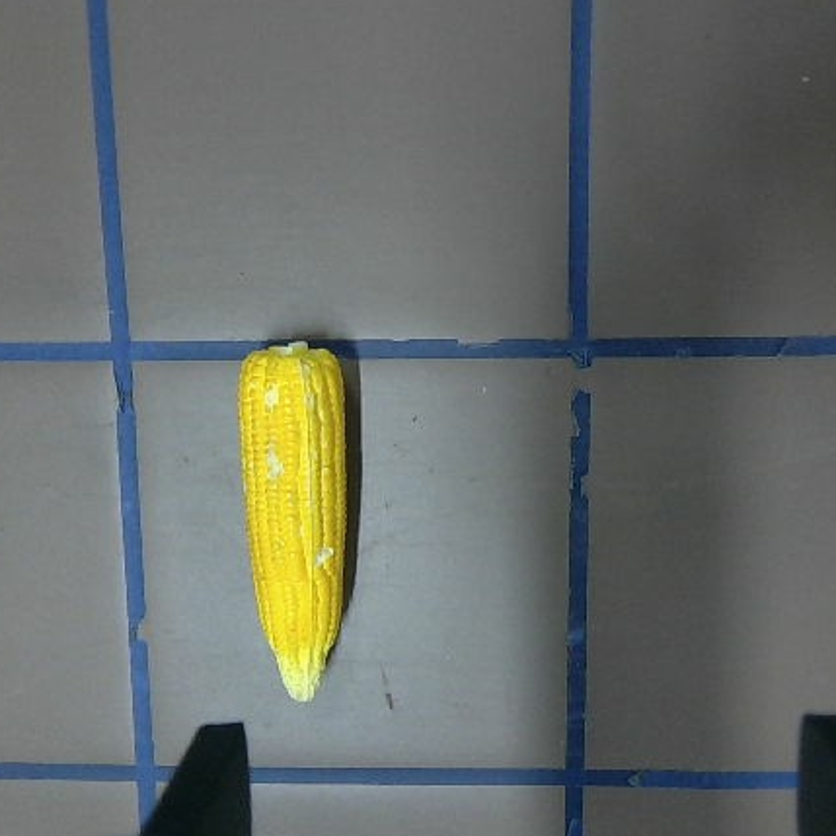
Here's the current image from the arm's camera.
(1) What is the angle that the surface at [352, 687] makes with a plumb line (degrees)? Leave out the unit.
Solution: 90
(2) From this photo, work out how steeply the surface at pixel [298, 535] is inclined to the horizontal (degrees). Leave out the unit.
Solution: 10
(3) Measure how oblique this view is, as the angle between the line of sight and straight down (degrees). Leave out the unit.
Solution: 10
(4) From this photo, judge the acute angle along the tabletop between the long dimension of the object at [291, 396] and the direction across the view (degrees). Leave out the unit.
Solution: 89
